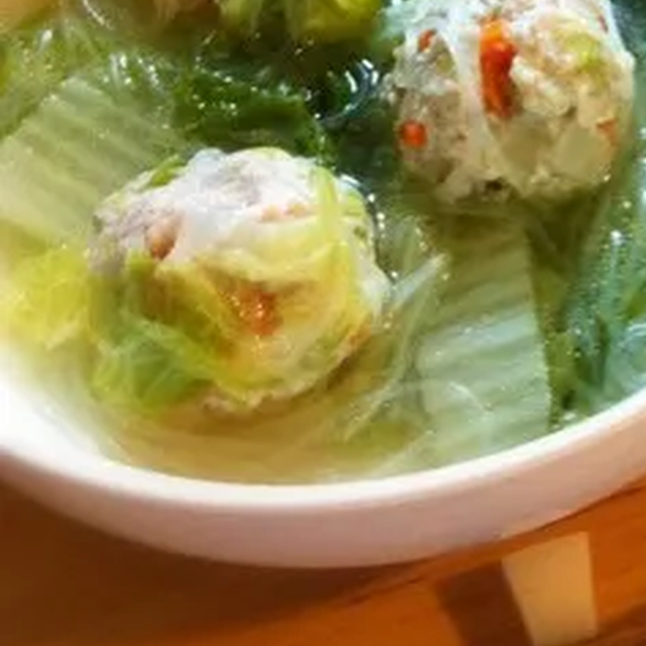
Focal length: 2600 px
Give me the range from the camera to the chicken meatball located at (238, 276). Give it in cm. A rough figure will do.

around 44cm

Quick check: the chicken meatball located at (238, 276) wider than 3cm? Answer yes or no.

yes

